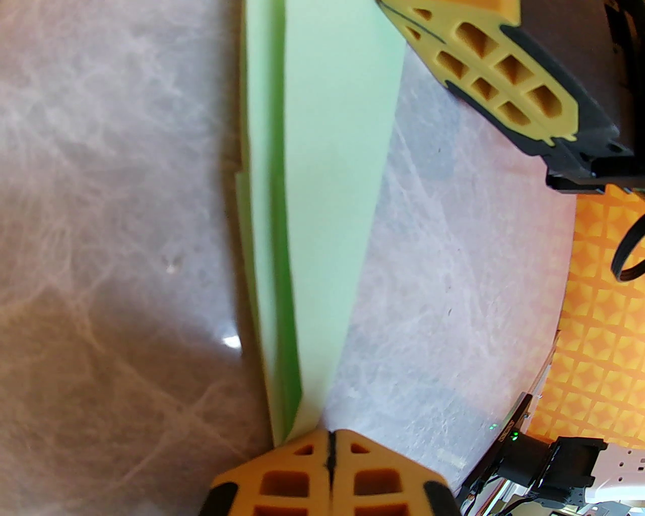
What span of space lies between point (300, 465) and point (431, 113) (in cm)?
10.7

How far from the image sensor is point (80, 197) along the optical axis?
42 millimetres

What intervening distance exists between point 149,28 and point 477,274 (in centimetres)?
14.9

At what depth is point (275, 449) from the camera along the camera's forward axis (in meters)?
0.08

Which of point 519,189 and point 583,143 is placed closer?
point 583,143

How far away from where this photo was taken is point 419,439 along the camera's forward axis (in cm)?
14.2

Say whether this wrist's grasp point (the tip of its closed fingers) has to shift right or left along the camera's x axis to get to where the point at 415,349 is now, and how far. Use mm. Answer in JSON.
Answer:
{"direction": "right", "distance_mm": 40}

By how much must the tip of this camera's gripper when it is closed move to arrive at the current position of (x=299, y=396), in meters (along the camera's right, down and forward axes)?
(0.000, -0.015, -0.013)

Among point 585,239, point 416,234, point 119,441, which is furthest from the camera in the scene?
point 585,239

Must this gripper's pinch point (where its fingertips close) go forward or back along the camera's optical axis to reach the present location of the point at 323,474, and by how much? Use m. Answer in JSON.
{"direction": "back", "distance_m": 0.026}

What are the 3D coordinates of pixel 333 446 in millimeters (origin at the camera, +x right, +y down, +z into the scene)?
(4, 45, 78)

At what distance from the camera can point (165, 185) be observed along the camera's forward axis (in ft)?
0.17

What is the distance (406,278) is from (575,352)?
617 mm

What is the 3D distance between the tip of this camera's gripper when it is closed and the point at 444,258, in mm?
75

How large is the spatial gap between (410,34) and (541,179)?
0.19 meters

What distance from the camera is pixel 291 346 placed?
0.07 meters

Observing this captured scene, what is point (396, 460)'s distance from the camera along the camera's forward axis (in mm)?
70

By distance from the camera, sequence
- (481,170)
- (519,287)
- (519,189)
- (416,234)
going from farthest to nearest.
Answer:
(519,287), (519,189), (481,170), (416,234)

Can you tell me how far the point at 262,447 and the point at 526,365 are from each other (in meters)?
0.33

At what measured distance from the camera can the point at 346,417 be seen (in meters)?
0.10

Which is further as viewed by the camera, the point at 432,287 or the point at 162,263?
the point at 432,287

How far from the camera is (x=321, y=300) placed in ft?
0.25

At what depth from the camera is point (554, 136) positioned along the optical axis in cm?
7.0

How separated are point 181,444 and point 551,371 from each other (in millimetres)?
698

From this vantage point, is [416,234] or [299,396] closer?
[299,396]

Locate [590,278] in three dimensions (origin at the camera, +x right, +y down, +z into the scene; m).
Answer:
(0.481, 0.016, 0.445)

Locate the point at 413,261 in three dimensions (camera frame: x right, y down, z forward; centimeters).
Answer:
(3.0, -0.3, 10.3)
